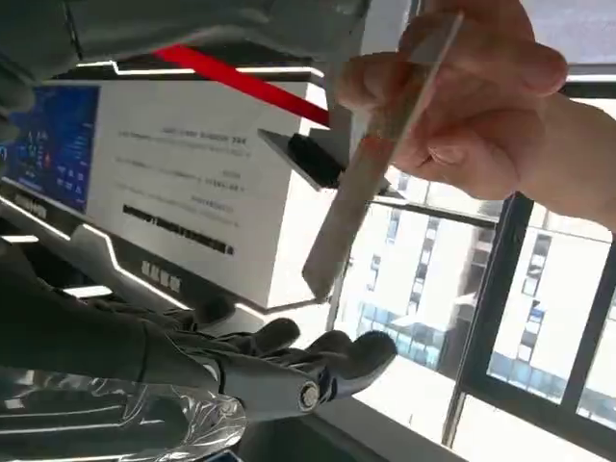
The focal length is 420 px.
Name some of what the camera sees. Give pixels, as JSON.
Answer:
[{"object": "thin pale card", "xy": [367, 169]}]

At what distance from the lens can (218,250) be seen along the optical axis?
349.2cm

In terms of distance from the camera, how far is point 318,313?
3.837m

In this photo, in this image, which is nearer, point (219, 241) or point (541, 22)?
point (541, 22)

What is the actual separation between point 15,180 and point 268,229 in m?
5.118

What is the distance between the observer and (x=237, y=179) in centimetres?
337.8

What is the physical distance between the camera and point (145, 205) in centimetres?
408.8

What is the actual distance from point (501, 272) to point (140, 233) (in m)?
3.304

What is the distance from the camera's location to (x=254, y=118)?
10.762 feet

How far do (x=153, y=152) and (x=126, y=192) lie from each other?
23.87 inches

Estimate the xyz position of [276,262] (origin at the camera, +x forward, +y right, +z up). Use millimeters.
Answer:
(3190, -245, -240)

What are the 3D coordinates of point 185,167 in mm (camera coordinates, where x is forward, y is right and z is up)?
(3743, -1125, 576)

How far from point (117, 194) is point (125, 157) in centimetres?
42.2

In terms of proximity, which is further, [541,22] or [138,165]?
[138,165]

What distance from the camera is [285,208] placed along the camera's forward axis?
3.122 metres

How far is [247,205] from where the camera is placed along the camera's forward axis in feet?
10.868

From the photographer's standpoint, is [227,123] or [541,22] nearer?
[541,22]

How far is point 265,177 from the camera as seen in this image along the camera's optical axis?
10.545ft
